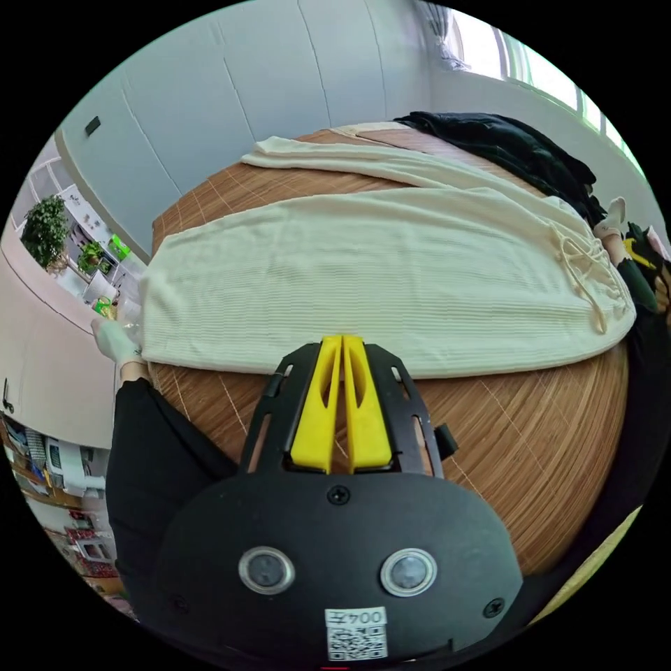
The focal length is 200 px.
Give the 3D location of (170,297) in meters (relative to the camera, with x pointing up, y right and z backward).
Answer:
(0.083, -0.315, -0.284)

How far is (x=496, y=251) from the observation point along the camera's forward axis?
0.239 meters

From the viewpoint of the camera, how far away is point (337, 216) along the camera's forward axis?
30.4cm

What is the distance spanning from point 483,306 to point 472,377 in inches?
3.78

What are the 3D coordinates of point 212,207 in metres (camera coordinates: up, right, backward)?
(0.396, -0.372, -0.427)

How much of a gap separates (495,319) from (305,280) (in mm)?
260

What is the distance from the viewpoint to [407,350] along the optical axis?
0.210 meters

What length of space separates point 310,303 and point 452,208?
0.303 m

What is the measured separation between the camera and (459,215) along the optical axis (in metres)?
0.263

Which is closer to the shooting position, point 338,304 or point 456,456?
point 456,456

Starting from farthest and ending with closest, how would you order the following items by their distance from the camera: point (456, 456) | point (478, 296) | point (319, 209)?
1. point (319, 209)
2. point (478, 296)
3. point (456, 456)

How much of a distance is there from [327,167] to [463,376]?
1.941 ft

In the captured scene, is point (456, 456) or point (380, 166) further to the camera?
point (380, 166)

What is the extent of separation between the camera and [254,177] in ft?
1.569

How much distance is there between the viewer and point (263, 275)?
27.3 centimetres

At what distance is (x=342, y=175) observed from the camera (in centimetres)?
39.9

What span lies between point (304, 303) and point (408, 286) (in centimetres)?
13.6

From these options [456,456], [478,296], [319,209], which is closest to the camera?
[456,456]

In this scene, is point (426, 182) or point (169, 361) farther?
point (426, 182)

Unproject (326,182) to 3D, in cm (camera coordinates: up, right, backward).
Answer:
(39.7, -3.1, -39.7)

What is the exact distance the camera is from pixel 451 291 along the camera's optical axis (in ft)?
0.752

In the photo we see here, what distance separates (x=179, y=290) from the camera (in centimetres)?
28.7

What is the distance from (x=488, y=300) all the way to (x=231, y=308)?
358 millimetres
